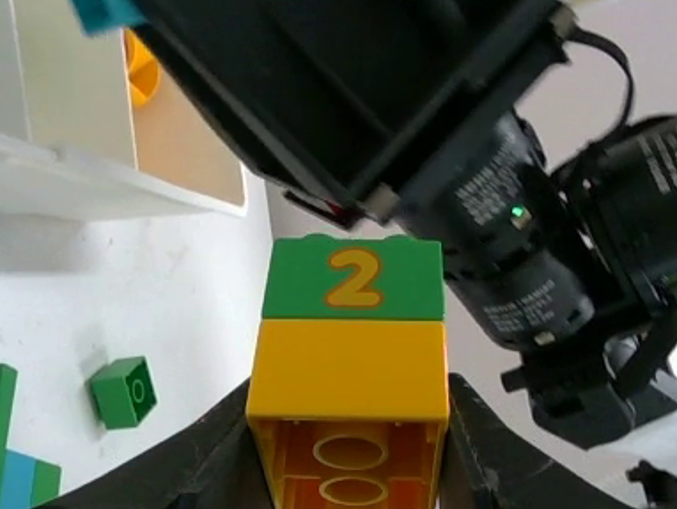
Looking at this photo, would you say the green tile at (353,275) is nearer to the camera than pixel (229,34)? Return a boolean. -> True
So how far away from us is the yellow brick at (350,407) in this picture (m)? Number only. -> 0.107
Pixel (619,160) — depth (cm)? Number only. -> 24.4
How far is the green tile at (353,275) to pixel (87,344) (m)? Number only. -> 0.313
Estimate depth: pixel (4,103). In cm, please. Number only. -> 25.6
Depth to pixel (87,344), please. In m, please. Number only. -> 0.399
